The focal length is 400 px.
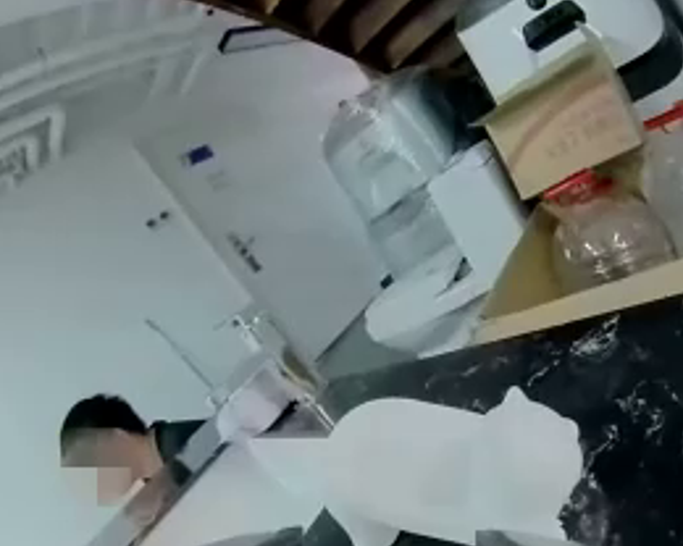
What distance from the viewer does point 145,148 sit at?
8.946 feet

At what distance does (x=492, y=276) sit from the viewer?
102.1 cm

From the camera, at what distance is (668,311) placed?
244mm

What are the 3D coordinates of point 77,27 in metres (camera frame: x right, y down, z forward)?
(-1.533, -1.455, 1.974)

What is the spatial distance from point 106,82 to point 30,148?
648 mm

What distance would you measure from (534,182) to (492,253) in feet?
0.696

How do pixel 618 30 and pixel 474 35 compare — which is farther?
pixel 474 35

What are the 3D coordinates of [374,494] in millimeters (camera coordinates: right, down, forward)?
(18, 132, 214)

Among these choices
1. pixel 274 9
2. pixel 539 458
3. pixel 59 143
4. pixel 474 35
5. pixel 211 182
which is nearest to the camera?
pixel 539 458

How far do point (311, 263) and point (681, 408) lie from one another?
301.9cm

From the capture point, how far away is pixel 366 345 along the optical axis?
2927mm

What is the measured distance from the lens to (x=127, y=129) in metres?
2.689

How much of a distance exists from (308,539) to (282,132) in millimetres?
3458

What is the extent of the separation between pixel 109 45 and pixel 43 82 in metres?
0.427

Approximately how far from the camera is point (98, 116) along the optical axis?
8.521 ft

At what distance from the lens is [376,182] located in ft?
5.115

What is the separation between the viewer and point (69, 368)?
80.61 inches

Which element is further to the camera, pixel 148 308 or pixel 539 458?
pixel 148 308

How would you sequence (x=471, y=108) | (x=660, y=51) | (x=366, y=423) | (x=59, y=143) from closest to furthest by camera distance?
(x=366, y=423) → (x=660, y=51) → (x=471, y=108) → (x=59, y=143)

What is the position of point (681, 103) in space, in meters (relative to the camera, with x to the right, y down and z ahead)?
(0.647, -0.357, 0.601)

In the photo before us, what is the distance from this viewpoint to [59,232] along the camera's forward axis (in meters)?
2.259

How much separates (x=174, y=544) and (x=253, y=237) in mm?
2596
